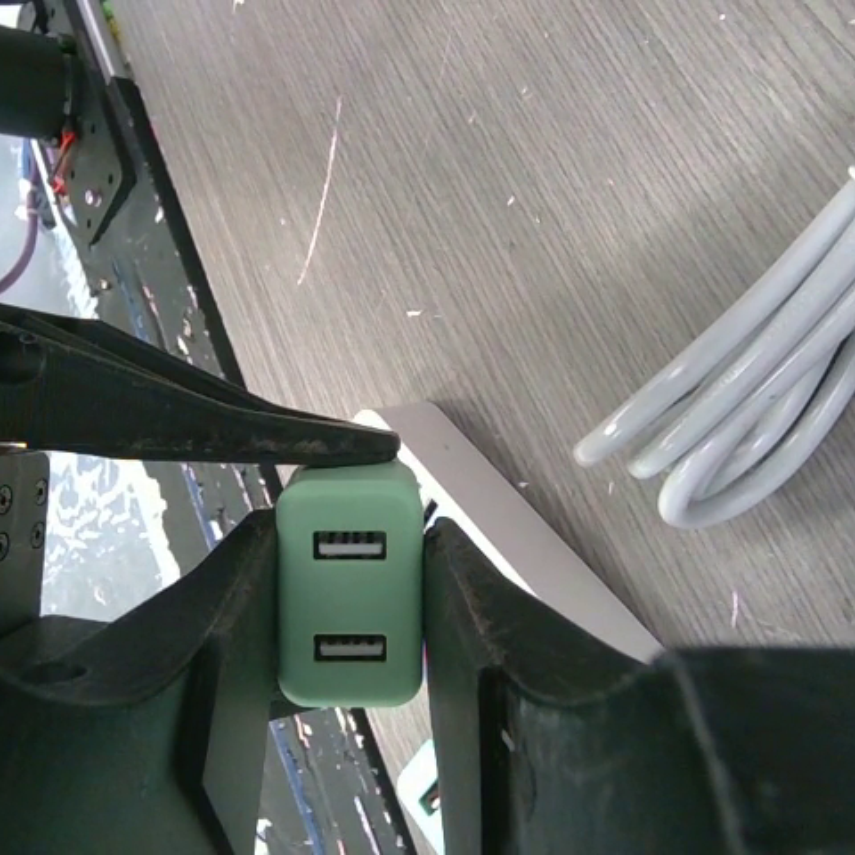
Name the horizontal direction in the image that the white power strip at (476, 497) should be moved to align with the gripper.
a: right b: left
b
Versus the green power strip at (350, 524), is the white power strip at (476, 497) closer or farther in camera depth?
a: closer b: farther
b
